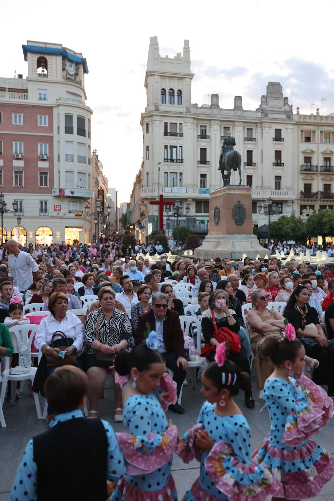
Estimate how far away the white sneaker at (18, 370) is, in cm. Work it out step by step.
Edge pixels: (9, 370), (29, 370)
Actual span parallel to the image plane ≈ 22.8 cm
Span in pixels = 29 - 9 = 20 px
Focal length ≈ 400 px
Distance from the camera = focal length · actual span / span in pixels = 400 · 22.8 / 20 = 456.0 cm
